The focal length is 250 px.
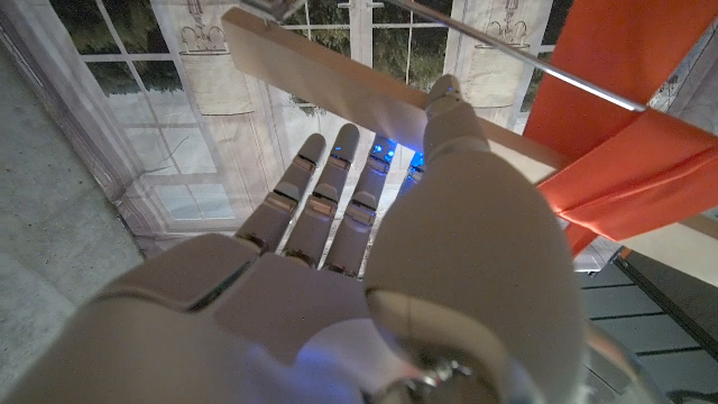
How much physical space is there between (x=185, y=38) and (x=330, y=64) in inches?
19.78

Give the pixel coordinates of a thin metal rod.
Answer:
[541,64]

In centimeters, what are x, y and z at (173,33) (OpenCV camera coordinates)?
(-34.9, -30.1, 45.7)

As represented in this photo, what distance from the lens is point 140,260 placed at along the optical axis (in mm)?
800

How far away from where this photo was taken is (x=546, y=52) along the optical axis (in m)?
0.509

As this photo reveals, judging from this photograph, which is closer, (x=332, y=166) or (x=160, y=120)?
(x=332, y=166)

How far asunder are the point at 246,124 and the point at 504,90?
1.878 ft

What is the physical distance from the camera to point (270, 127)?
22.21 inches

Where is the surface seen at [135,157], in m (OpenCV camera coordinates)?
(-0.543, -0.117, 0.593)

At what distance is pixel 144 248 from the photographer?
761mm

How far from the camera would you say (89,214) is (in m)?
0.644

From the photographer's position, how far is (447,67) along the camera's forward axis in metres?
0.514

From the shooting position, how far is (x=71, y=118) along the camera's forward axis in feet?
1.744

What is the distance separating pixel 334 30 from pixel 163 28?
31.1 cm

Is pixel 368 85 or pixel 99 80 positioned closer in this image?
pixel 368 85

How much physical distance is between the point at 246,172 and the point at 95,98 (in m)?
0.307

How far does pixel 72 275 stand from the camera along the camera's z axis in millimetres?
601

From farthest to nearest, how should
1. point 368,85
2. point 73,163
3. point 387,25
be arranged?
point 73,163 > point 387,25 > point 368,85
